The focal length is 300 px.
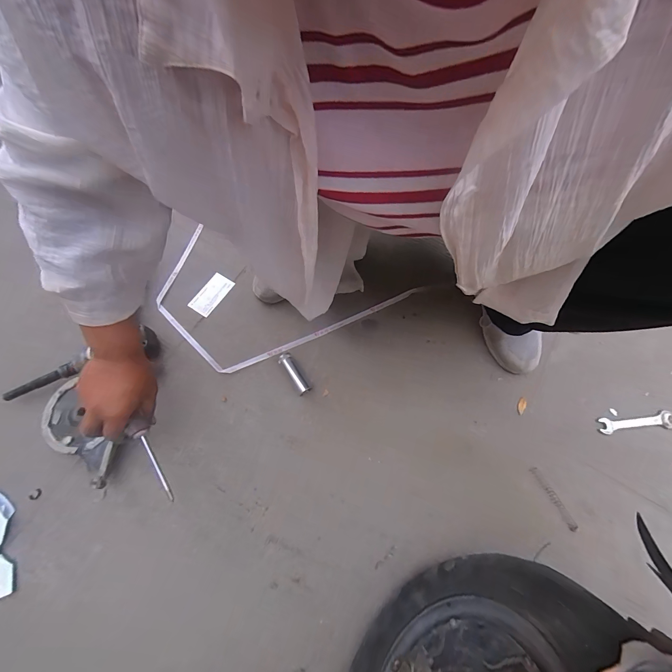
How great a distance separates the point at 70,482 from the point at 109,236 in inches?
17.39

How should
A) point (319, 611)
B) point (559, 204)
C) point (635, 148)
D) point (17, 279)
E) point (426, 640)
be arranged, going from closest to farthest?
point (635, 148)
point (559, 204)
point (426, 640)
point (319, 611)
point (17, 279)

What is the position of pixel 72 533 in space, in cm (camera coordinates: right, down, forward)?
(-40.5, 30.3, 46.4)

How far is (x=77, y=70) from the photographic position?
0.172 metres

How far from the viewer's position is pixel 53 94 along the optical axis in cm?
18.5

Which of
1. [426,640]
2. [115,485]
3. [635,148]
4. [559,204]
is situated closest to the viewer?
[635,148]

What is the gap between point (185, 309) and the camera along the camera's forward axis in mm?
595

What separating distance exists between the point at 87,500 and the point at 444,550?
0.556 m

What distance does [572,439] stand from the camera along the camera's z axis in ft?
1.722

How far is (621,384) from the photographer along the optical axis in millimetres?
549

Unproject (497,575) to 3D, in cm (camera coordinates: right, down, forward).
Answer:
(18.3, 27.2, 34.2)

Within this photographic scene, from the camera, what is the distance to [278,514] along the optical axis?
0.473 m

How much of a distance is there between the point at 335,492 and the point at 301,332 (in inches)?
11.11

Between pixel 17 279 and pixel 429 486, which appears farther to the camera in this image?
pixel 17 279

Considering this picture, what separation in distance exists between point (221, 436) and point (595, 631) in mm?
495

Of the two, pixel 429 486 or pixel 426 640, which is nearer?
pixel 426 640

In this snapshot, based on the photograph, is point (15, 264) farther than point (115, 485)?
Yes

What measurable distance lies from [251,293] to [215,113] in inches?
17.13

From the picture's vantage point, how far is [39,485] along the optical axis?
48.3cm

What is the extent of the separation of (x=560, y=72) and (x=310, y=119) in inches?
5.05

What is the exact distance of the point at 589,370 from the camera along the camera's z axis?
56.0cm

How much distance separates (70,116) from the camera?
0.196 m

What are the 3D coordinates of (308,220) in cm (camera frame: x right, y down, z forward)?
(-2.2, -9.2, 24.0)
